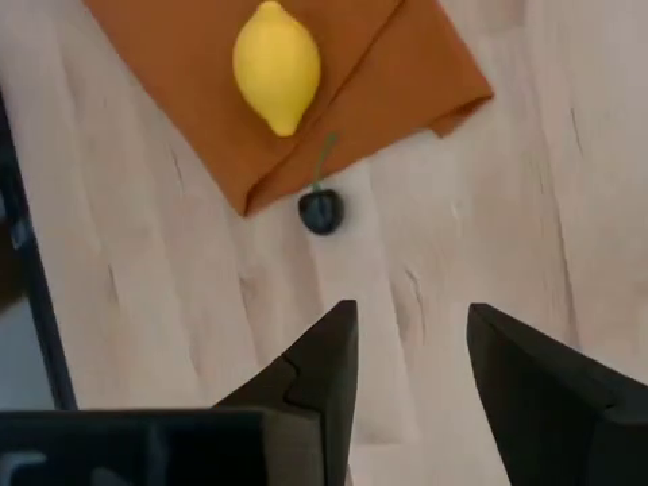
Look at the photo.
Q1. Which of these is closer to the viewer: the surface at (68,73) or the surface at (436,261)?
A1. The surface at (436,261).

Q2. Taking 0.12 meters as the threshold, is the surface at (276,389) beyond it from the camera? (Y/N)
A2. N.

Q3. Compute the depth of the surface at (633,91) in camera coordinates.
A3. Roughly 0.194 meters.

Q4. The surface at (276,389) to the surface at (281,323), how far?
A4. Roughly 0.208 meters.

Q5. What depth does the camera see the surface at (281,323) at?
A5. Roughly 0.269 meters.

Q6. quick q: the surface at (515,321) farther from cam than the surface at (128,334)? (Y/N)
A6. N.

